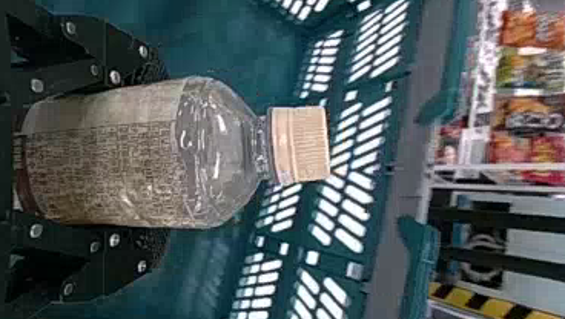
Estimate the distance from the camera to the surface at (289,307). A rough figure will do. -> about 31 centimeters
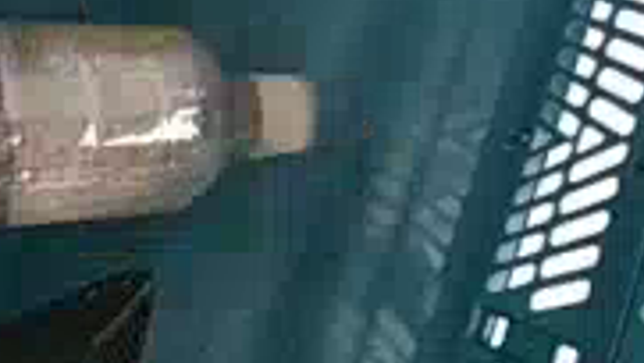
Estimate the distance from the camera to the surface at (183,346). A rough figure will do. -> about 32 centimeters
